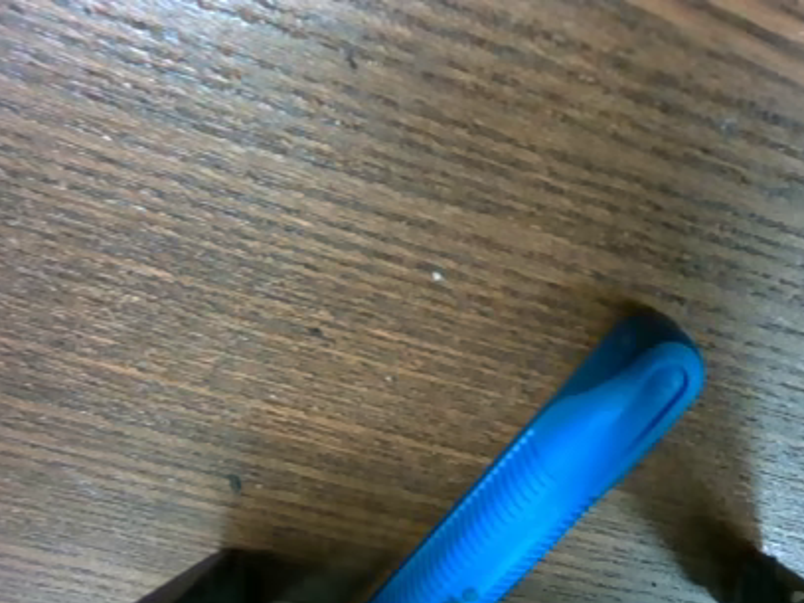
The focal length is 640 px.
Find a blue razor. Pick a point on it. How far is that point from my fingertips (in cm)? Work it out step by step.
Where the fingertips would meet: pixel (487, 585), depth ≈ 9.5 cm
Blue razor: pixel (637, 384), depth ≈ 6.8 cm
Forward = object depth - fingertip depth = 6.8 - 9.5 = -2.7 cm
Right of the fingertips ≈ 1.6 cm
Down from the fingertips ≈ -3.1 cm
Total distance = √(forward² + right² + down²) = √((-2.7)² + 1.6² + (-3.1)²) = 4.4 cm
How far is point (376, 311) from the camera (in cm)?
7.7
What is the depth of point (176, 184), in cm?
7.0
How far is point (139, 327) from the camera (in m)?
0.078
